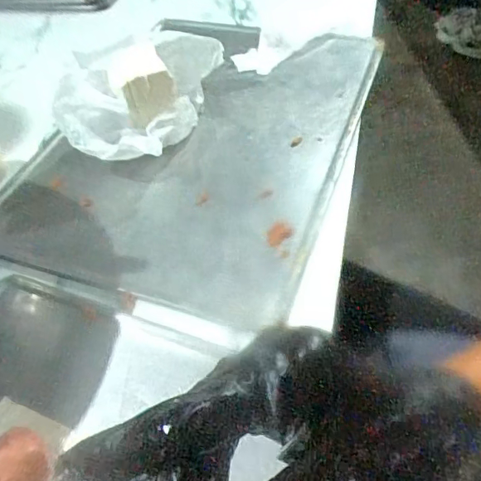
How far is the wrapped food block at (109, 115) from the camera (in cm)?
54.6
